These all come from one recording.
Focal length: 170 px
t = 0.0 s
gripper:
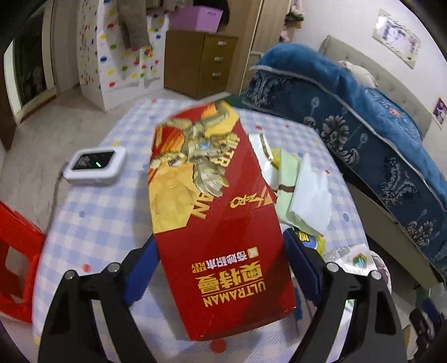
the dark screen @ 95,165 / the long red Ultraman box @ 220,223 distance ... 18.5 cm
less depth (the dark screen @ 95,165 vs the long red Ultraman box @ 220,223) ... the long red Ultraman box
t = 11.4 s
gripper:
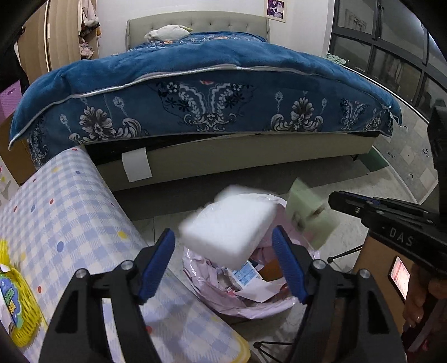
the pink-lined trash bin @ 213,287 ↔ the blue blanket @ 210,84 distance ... 42.4 cm
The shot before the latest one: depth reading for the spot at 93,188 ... 17.4 cm
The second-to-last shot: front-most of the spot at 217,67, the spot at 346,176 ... the spot at 346,176
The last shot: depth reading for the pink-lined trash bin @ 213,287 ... 25.5 cm
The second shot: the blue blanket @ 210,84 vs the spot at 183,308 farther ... the blue blanket @ 210,84
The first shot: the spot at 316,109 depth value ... 42.2 cm
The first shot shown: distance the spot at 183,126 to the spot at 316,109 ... 45.7 cm
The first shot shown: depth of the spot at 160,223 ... 10.8 cm
